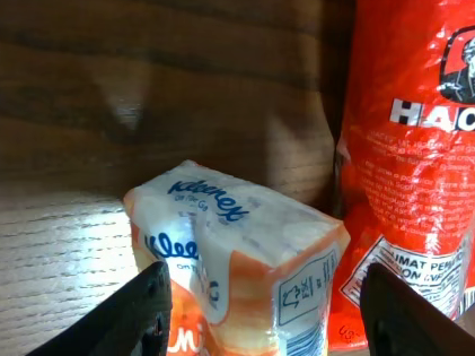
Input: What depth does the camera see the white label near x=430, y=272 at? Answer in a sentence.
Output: The distance from the camera to the white label near x=430, y=272 is 10cm.
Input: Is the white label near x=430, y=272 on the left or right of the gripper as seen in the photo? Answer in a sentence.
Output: Compared with the jaws, the white label near x=430, y=272 is off to the right.
